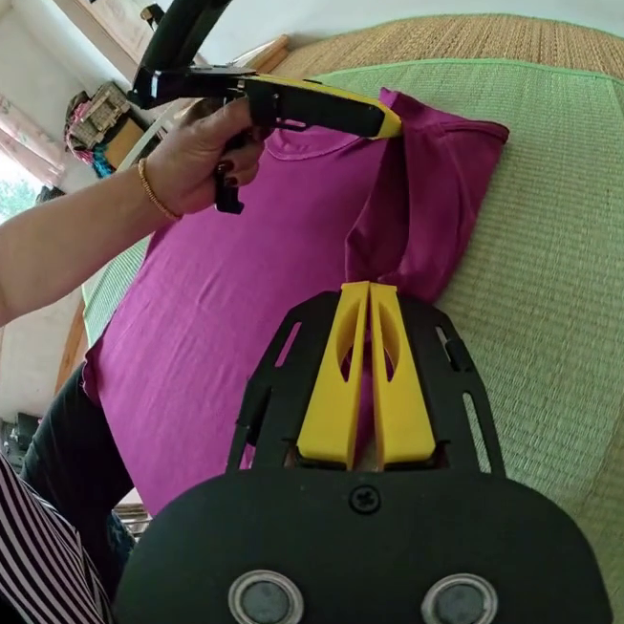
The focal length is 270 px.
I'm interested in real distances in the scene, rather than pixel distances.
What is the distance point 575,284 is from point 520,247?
0.151ft

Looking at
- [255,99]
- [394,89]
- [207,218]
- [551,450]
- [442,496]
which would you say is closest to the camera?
[442,496]

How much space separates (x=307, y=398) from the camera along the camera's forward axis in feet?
0.24

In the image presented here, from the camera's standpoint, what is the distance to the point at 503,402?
0.398 ft

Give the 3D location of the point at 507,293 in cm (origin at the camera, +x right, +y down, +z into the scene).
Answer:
(12.3, -1.0, 13.8)

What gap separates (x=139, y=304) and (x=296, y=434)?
1.427 ft

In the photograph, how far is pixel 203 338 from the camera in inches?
10.80

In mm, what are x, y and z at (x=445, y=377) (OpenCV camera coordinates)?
(39, 20, 72)

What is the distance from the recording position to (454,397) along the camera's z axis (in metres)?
0.07

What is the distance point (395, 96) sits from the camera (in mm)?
220

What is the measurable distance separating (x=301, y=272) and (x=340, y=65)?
0.46 meters

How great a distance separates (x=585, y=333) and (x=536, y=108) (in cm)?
23.9

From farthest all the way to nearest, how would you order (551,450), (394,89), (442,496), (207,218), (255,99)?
(207,218), (394,89), (255,99), (551,450), (442,496)

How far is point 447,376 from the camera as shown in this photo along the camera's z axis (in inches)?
2.84

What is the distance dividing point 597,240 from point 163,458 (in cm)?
43.7

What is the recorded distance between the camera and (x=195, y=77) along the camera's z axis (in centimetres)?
13.4

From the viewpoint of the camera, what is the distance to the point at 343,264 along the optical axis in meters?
0.21

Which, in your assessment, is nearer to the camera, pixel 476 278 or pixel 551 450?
pixel 551 450

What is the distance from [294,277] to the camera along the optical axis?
0.767ft

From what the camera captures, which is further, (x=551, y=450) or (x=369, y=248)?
(x=369, y=248)

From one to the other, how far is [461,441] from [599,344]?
0.434 ft

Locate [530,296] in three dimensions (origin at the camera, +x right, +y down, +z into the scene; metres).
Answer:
(0.135, -0.008, 0.129)

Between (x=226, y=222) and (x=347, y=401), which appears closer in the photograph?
(x=347, y=401)
